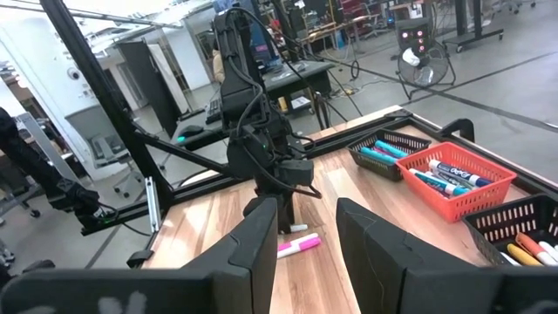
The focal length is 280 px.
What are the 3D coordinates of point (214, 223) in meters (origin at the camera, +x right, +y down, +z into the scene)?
(-0.153, 0.154, 0.667)

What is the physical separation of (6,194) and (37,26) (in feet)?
6.502

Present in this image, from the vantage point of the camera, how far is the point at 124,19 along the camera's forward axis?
381.7cm

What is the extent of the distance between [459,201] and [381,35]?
4.730 m

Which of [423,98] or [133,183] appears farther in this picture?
[133,183]

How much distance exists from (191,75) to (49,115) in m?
1.864

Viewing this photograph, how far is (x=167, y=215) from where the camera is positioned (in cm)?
78.3

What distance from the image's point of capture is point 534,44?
3419mm

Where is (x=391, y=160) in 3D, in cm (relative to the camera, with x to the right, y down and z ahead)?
(23.5, 0.4, 59.9)

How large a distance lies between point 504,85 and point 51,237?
488.2 centimetres

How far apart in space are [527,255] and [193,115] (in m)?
1.507

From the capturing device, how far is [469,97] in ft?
9.213

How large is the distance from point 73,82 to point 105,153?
1196 mm

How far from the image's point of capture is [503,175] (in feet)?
1.400

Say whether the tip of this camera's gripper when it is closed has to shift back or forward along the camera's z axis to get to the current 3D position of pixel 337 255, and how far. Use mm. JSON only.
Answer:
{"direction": "forward", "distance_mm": 349}

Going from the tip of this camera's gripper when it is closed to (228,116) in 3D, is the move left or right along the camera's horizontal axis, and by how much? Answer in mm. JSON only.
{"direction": "left", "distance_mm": 95}

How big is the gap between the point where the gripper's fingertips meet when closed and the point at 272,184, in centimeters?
38.9

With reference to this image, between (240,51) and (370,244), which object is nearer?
(370,244)

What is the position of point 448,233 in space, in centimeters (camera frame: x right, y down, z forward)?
(25.4, 11.3, 42.4)

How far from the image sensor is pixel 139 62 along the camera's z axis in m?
3.526

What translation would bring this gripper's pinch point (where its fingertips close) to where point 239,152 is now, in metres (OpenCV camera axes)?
(-0.070, -0.027, 0.307)

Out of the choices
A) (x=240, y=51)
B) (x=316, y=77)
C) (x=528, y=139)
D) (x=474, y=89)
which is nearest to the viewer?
(x=240, y=51)

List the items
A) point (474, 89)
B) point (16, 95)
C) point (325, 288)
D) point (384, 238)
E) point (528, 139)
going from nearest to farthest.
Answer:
point (384, 238)
point (325, 288)
point (528, 139)
point (474, 89)
point (16, 95)

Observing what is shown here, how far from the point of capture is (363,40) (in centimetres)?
449.2

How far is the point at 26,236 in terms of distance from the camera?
3.195m

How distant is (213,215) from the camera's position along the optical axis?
703 mm
